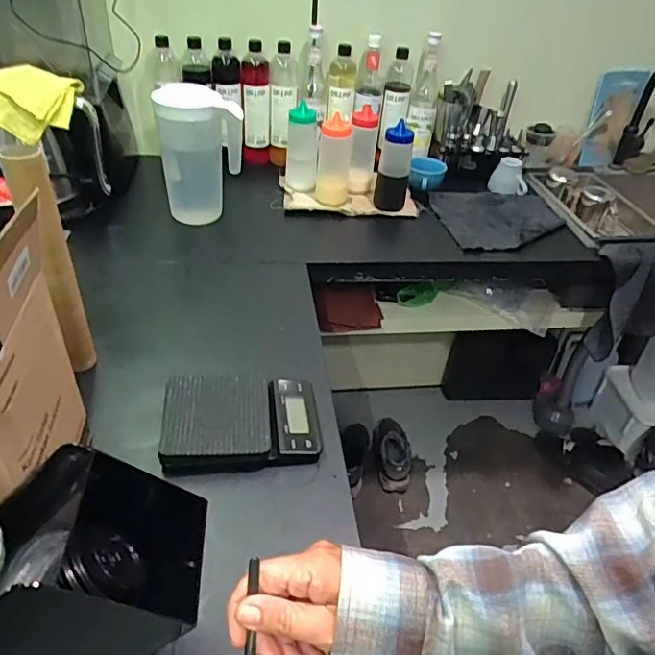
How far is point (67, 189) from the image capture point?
1015mm

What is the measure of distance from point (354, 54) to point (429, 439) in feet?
4.03

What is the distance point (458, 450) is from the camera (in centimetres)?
183.7

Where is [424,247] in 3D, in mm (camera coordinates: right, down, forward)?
(195, -162, 1081)

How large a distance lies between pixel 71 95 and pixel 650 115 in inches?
57.55

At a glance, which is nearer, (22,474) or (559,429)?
(22,474)

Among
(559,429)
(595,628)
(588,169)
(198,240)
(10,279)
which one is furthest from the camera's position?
(559,429)

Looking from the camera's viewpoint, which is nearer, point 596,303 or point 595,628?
point 595,628

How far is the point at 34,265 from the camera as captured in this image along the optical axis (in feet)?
1.56

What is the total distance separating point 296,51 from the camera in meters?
1.12

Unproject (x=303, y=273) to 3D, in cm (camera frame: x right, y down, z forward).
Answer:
(-4.4, -10.1, 100.1)

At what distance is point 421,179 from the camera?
1215mm

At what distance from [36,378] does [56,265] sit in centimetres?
20.0

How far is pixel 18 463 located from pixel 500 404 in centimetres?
185.7

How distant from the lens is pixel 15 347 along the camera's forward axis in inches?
17.23

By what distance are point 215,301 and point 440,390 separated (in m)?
1.38

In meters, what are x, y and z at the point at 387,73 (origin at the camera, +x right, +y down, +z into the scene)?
(0.131, -0.556, 1.172)

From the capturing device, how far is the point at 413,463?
1798mm

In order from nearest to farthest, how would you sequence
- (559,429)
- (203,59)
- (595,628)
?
(595,628) → (203,59) → (559,429)

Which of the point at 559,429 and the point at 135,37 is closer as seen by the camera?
the point at 135,37

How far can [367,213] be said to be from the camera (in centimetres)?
118.4

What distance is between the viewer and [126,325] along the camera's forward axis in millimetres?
817

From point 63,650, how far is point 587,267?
1.12m
